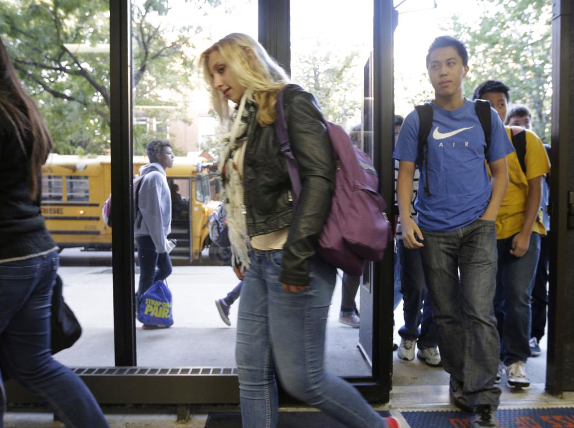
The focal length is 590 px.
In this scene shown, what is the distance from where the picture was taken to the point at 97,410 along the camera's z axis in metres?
2.28

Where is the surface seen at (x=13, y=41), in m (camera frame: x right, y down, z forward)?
(-1.56, -0.98, 3.34)

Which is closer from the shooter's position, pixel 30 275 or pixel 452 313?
pixel 30 275

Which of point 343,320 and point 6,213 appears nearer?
point 6,213

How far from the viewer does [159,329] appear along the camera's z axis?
3917mm

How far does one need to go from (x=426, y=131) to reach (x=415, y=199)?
16.6 inches

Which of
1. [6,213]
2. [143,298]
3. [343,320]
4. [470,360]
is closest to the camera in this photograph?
[6,213]

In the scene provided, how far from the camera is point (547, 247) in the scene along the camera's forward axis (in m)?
4.48

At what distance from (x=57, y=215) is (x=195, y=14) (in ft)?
4.56

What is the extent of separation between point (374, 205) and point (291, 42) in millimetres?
1569

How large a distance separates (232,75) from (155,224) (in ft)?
7.48

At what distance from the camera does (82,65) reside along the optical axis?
3.34 m

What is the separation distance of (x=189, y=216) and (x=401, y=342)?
185 cm

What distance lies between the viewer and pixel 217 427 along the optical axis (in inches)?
117

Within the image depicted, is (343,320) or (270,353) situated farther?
(343,320)

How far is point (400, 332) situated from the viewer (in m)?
4.40

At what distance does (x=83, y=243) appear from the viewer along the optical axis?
3708 mm

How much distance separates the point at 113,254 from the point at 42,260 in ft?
3.80

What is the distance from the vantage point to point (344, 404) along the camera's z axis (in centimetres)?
221

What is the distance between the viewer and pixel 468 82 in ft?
29.7

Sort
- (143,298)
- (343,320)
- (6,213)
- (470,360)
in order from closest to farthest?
(6,213) → (470,360) → (143,298) → (343,320)

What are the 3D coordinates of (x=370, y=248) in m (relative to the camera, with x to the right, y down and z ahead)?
(0.29, 0.12, 2.04)

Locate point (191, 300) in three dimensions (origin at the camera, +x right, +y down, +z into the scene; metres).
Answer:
(-0.67, 0.60, 4.06)
